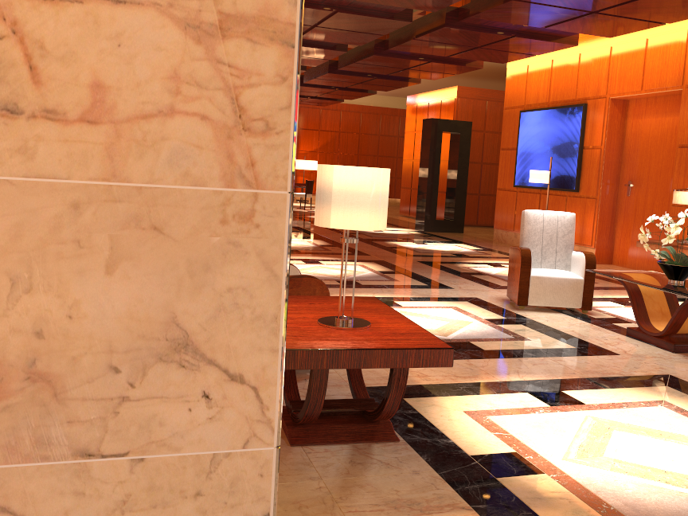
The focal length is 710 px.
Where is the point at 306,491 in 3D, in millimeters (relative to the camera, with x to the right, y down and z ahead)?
(-144, 908, 2765)

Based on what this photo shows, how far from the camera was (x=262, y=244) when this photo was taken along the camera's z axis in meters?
1.59

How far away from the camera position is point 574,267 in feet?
23.3

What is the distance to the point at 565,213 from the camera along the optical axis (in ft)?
23.7

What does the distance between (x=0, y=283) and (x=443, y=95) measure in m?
17.6

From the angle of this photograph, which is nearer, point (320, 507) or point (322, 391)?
point (320, 507)

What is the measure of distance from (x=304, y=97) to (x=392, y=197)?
7858 millimetres

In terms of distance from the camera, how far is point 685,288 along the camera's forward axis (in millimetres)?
5524

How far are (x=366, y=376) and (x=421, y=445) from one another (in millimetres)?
1087

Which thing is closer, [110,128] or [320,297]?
[110,128]

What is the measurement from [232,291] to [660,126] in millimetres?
10298

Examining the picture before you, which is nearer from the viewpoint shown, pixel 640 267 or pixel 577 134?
pixel 640 267

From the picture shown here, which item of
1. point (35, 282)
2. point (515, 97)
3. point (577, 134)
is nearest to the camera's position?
point (35, 282)

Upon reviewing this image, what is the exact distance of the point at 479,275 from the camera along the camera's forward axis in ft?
30.1

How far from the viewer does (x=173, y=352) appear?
1.56 meters

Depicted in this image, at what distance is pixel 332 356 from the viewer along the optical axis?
9.34 feet

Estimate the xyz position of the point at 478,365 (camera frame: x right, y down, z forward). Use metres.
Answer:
(0.91, 0.72, 4.76)

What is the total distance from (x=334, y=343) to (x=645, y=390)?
8.08 ft

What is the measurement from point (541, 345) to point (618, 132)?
6.88 meters

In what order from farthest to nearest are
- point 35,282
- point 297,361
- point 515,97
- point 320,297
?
point 515,97
point 320,297
point 297,361
point 35,282

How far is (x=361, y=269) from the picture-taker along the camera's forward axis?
355 inches

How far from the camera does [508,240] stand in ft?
45.4

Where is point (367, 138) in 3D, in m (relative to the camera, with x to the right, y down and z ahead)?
(0.90, -4.57, 26.99)
